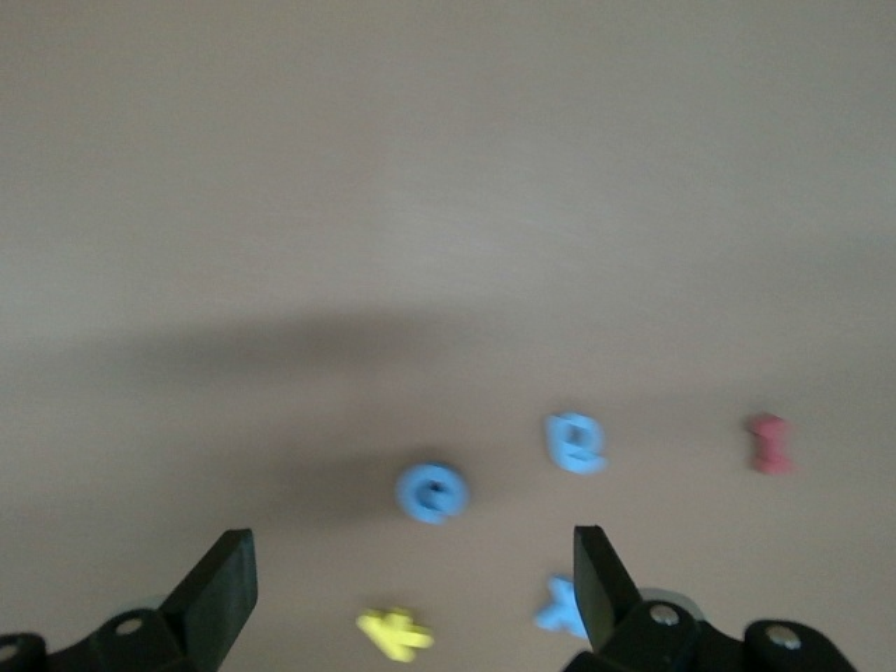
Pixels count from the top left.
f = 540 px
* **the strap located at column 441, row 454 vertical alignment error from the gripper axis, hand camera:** Can't see any strap
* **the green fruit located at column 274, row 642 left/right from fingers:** No green fruit visible
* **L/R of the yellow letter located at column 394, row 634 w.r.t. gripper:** Left
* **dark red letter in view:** Yes
